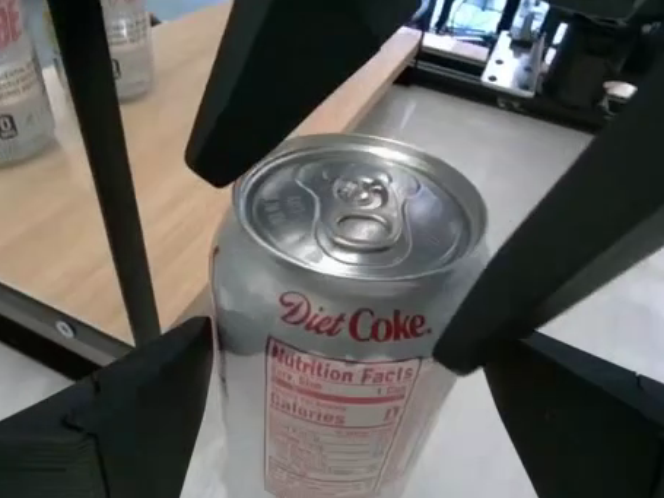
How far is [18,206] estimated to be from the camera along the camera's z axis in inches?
7.88

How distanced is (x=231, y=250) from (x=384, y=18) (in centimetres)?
7.7

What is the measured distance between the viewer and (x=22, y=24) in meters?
0.196

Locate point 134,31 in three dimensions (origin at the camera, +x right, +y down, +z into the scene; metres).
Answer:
(-0.112, -0.124, 0.263)

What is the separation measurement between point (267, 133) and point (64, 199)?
140 millimetres

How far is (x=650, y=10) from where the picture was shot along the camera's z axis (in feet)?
0.337

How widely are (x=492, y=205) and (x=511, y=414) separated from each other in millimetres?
265

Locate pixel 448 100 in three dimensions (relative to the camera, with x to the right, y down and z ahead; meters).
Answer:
(0.115, -0.148, 0.481)

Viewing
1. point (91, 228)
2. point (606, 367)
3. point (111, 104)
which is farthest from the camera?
point (91, 228)

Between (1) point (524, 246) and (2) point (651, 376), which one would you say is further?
(2) point (651, 376)

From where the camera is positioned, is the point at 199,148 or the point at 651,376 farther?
the point at 651,376

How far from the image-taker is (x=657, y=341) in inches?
10.30

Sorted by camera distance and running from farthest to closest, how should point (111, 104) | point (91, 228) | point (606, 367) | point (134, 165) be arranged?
point (134, 165) > point (91, 228) > point (111, 104) > point (606, 367)

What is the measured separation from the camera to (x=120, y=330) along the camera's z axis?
160 mm

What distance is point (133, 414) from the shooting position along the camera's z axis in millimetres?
66

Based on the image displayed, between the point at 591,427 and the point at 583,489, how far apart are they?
0.037 feet

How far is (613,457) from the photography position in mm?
70

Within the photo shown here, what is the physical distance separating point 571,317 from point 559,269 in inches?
8.36

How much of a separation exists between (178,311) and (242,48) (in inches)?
4.06

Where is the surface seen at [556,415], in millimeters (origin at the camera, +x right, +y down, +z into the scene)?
(38, 28, 82)

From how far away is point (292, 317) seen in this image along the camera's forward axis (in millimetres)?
92

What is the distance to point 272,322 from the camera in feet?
0.307

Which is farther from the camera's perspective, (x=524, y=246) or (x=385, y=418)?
(x=385, y=418)
